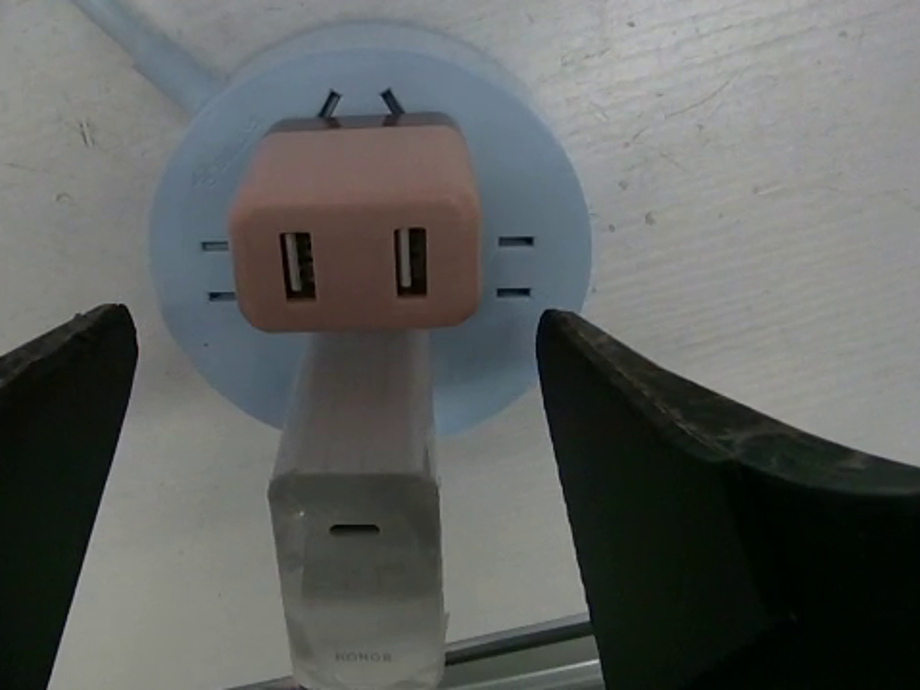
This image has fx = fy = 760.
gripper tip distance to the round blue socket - 2 in
